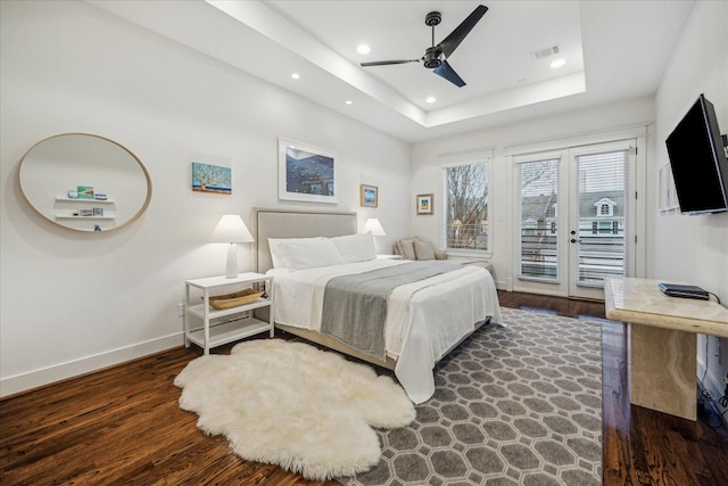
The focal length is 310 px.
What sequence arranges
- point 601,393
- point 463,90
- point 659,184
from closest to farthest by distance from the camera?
point 601,393
point 659,184
point 463,90

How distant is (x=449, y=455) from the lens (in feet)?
5.12

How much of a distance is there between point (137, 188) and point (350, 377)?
2.39 meters

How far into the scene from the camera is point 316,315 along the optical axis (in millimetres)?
2803

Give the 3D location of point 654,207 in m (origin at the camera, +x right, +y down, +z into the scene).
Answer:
(3.85, -0.47, 4.09)

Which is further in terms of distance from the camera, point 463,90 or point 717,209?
point 463,90

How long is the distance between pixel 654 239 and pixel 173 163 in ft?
19.1

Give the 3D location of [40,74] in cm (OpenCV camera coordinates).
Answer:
(-232, -121, 222)

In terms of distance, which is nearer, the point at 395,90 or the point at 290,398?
the point at 290,398

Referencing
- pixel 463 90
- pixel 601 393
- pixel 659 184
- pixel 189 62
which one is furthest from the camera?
pixel 463 90

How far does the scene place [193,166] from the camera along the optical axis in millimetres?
3035

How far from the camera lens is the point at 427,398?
2029 millimetres

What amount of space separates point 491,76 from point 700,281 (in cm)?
326

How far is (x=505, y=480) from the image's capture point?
1.40 meters

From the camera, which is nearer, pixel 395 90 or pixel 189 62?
pixel 189 62

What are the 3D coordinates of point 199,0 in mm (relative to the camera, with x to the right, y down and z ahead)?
(-1266, -1866, 2379)

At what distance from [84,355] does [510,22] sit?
15.8 ft

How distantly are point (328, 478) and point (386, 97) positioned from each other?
435cm

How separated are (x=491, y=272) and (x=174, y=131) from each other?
5.00m

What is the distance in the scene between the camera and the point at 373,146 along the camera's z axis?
541 centimetres

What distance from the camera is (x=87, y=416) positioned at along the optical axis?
1907 millimetres

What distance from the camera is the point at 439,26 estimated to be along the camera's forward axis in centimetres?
314

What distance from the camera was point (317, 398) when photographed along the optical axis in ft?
6.57
